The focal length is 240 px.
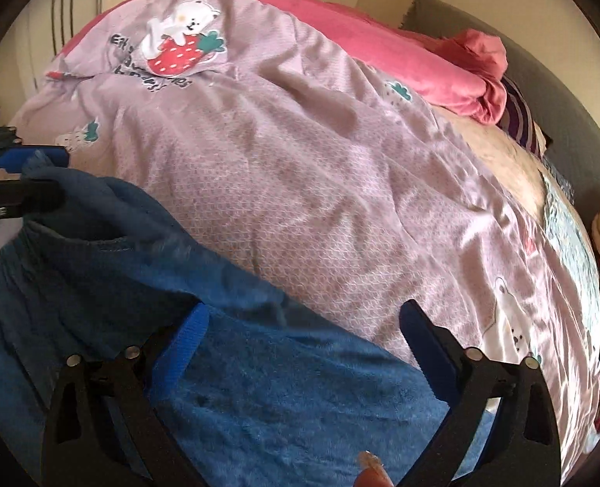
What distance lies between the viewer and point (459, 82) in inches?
17.05

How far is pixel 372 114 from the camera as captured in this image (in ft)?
0.741

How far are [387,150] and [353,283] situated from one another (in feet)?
0.448

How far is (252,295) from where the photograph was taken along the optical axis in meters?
0.107

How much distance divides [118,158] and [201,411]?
0.199 metres

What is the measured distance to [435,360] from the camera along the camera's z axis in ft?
0.233

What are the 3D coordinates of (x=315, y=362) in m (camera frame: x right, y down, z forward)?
(0.007, 0.055, 0.101)

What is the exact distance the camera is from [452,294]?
0.147 metres

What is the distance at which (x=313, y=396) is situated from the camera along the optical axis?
0.093 metres

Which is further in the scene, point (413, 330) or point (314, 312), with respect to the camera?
point (314, 312)

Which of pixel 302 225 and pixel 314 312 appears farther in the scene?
pixel 302 225

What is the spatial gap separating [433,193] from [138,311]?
0.734ft

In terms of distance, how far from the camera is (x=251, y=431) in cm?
8.0

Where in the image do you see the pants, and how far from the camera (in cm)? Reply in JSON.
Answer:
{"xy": [282, 398], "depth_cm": 9.1}

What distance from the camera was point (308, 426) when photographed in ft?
0.282

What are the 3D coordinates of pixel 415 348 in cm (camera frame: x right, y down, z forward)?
(4.9, 4.5, 8.6)

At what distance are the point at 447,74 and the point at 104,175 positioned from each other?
714 millimetres

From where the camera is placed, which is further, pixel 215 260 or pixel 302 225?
pixel 302 225
